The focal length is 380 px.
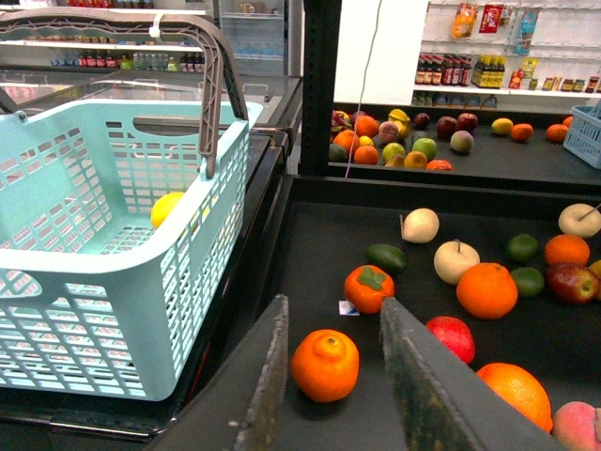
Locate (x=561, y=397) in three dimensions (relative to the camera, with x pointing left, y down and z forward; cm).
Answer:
(-37.4, 24.1, 53.0)

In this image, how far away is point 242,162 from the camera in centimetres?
46.3

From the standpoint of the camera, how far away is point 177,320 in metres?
0.316

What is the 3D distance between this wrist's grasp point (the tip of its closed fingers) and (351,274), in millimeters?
575

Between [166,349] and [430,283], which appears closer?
[166,349]

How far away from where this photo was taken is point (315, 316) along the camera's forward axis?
2.141ft

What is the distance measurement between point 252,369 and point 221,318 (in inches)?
15.67

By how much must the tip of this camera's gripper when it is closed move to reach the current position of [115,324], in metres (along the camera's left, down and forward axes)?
(0.138, 0.045, 0.159)

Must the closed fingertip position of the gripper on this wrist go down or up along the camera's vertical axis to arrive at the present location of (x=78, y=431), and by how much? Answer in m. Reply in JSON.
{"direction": "down", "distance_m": 0.155}

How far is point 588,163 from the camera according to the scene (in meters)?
1.326

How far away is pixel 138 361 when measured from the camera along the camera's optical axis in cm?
28.9

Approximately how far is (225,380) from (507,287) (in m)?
0.668

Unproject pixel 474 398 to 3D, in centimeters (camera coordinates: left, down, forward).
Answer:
(-3.0, 2.9, 6.4)

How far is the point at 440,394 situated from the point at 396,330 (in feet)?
0.072

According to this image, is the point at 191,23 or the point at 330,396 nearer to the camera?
the point at 191,23

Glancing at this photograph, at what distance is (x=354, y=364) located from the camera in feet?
1.645

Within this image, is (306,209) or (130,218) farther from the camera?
(306,209)

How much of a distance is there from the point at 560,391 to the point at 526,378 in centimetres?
12.0

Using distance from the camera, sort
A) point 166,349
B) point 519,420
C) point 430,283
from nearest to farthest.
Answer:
1. point 519,420
2. point 166,349
3. point 430,283

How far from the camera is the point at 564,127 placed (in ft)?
4.962

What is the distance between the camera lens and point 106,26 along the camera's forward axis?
310 mm

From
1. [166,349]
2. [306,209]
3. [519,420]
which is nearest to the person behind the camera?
[519,420]

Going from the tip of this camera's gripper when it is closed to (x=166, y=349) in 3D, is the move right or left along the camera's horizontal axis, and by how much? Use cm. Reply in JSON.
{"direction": "left", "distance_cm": 11.6}

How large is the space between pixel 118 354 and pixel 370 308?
437 millimetres

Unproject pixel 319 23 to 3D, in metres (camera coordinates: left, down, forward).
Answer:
(-0.043, -0.450, 0.811)

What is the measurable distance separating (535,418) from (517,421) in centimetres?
50.0

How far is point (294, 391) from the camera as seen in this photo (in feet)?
1.727
